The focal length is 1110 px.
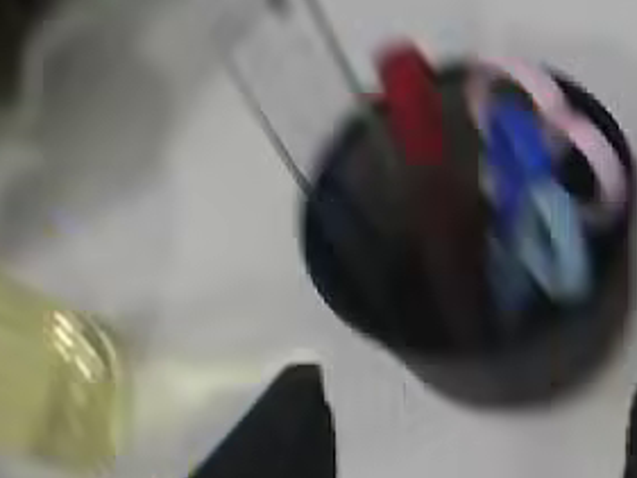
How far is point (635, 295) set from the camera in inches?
13.59

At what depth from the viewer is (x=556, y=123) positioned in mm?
258

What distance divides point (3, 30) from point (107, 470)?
0.162 meters

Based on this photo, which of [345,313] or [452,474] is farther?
[452,474]

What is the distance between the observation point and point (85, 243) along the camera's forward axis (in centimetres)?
41.4

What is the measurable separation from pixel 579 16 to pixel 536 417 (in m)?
0.145

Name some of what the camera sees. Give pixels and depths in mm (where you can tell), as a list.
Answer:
- red glue pen [413, 107]: 269 mm
- pink-and-blue scissors [547, 175]: 247 mm
- clear ruler [291, 71]
- black mesh pen holder [468, 252]

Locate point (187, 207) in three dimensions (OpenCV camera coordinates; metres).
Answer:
(-0.046, -0.012, 0.407)

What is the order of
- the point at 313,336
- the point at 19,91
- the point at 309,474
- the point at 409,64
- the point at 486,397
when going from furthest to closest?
the point at 19,91 > the point at 313,336 > the point at 486,397 > the point at 409,64 > the point at 309,474

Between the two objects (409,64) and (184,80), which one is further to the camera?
(184,80)

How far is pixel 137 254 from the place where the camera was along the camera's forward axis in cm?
40.6

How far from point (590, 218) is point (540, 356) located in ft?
0.134

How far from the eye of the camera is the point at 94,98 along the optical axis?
0.437 meters

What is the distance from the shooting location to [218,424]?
14.76 inches

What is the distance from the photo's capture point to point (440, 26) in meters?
0.404

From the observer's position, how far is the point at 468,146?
27.7 cm

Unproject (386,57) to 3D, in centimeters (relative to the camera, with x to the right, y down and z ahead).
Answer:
(1.6, -4.4, 26.8)

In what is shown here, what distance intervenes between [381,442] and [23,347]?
0.360 ft
